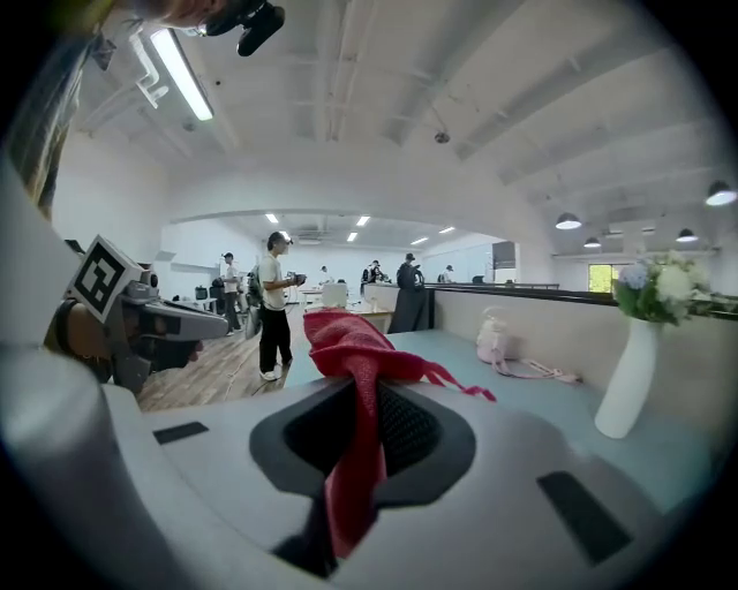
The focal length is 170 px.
Query: Which sits in front relative to the camera, the spot at pixel (323, 233) or the cloth seen at (358, 353)?
Result: The cloth seen at (358, 353)
Query: Range to the spot at pixel (487, 259)?
Result: 14.0 feet
Query: What is the depth separation between the spot at pixel (376, 413) and the spot at pixel (346, 273), the farther of the two?
Result: 15.7 feet
Query: Depth to the spot at pixel (376, 292), please.
Result: 6.4 feet
Query: how far away is the spot at pixel (330, 166) from the camera in this shot
Result: 7.6 feet
Query: At what distance from the camera does the spot at pixel (388, 225) appear?
Result: 15.2 feet
